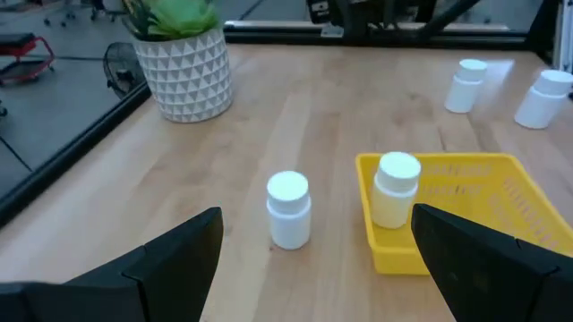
If the gripper moved right, as seen from its wrist camera, would that carry it toward the round white cap at 398,166? yes
From the viewpoint of someone looking back toward the camera, is the yellow basket at 478,184 on their right or left? left
